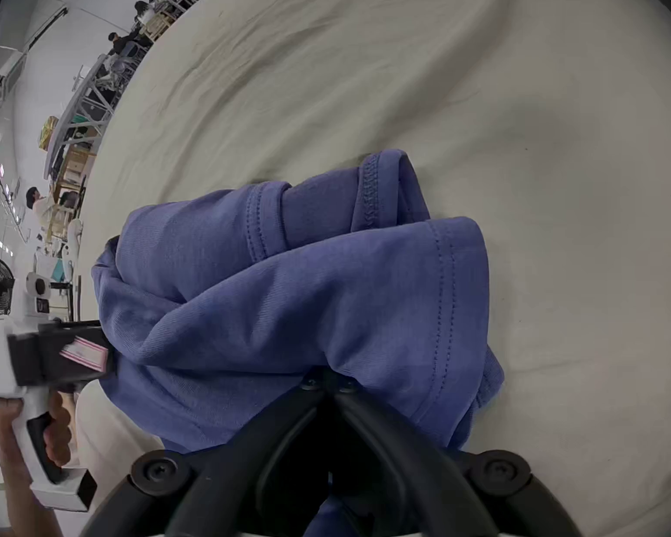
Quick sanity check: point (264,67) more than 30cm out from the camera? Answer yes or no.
no
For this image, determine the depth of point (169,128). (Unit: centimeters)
22.1
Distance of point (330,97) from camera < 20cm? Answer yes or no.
yes
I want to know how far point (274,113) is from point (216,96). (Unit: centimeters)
10.2
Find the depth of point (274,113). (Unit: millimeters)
141
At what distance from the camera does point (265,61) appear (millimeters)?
158
